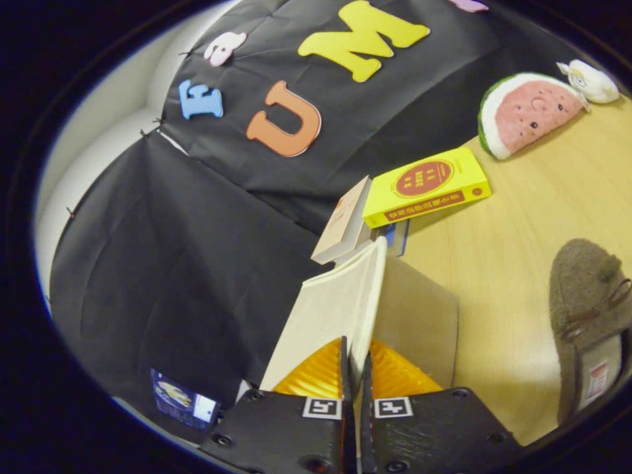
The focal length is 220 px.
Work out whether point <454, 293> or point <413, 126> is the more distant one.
point <413, 126>

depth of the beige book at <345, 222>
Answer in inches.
21.2in

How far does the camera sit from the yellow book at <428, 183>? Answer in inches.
14.9in

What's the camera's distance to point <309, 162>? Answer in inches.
34.5in

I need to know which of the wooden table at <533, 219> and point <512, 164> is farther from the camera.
point <512, 164>

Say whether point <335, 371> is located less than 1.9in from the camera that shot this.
nope

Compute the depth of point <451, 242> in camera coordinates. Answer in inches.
12.8in

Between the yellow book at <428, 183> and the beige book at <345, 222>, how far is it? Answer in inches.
9.0in

